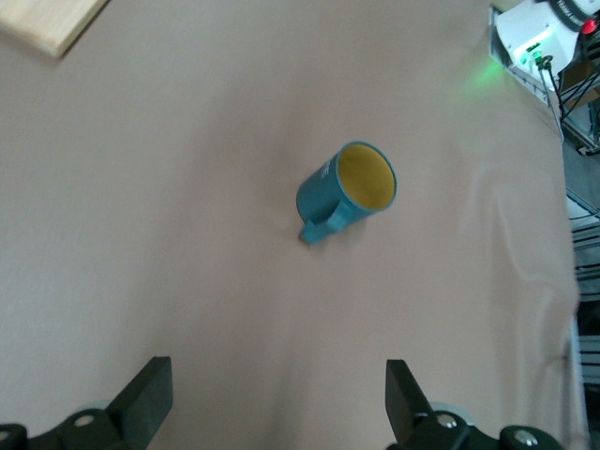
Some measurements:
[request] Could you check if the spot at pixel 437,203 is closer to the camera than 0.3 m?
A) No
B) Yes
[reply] A
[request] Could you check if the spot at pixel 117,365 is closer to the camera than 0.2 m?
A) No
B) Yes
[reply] A
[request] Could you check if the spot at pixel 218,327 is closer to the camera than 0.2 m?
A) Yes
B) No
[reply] B
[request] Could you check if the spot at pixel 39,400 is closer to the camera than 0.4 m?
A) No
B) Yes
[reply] B
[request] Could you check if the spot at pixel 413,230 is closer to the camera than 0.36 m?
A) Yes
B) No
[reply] B
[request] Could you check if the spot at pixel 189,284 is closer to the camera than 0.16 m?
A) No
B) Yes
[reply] A
